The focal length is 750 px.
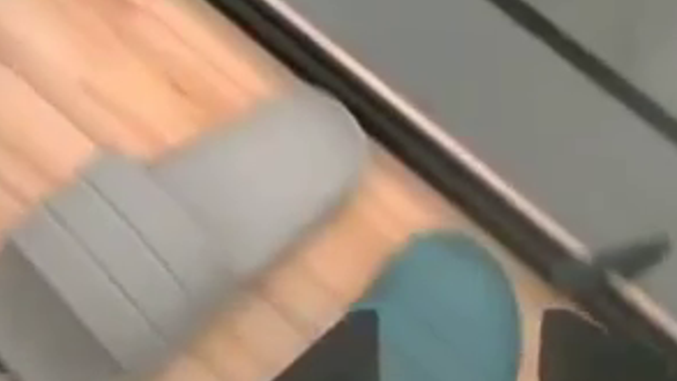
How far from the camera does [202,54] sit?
1.703 ft

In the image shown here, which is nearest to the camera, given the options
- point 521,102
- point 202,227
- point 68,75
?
point 202,227

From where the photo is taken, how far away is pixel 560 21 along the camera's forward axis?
5.778ft

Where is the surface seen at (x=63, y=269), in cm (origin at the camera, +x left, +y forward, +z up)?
(13.6, 38.4, -3.9)

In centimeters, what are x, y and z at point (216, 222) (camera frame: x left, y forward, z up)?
(6.9, 43.3, -1.9)

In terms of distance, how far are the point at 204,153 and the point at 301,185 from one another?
0.061 metres

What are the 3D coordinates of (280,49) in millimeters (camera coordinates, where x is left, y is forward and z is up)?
(39, 523, 97)

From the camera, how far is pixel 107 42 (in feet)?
1.680

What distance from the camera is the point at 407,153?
49.7cm

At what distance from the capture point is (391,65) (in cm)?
161.0

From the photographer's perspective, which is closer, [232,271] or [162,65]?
[232,271]

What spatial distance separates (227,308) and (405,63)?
4.106ft

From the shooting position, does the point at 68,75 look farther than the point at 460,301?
Yes

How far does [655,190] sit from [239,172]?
1350mm

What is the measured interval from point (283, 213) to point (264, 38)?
0.145 m

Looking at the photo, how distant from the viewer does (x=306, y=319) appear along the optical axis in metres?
0.442

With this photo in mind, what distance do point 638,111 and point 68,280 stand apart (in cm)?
154.9

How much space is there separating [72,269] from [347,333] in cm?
31.8

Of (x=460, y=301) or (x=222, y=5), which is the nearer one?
(x=460, y=301)

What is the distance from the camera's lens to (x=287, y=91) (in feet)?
1.691

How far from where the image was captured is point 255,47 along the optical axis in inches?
20.83

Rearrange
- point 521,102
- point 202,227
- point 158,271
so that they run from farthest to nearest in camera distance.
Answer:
point 521,102, point 202,227, point 158,271

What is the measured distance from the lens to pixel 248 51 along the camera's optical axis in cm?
52.6
